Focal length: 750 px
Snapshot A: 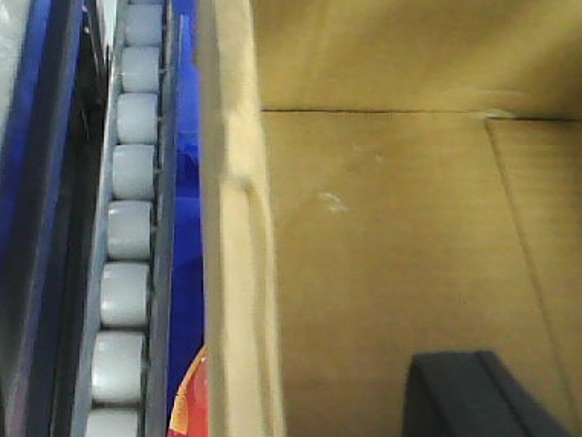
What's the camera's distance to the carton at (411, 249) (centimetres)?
35.2
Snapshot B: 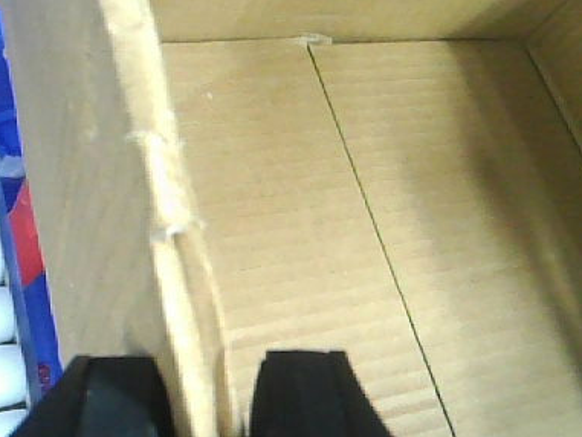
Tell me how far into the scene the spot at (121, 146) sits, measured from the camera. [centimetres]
10.4
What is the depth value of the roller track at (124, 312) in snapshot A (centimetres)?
36.3
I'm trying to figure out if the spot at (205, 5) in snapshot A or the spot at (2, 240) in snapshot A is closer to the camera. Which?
spot at (205, 5) in snapshot A
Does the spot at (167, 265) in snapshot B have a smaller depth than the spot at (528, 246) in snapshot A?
yes
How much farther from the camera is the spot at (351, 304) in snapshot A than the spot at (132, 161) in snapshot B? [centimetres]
23.5
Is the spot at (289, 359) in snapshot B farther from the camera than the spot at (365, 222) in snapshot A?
no
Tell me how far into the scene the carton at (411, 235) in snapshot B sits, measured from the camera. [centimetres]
35.5
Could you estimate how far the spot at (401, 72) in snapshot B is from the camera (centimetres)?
38.1
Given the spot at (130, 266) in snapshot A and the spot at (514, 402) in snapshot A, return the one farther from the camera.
spot at (130, 266) in snapshot A
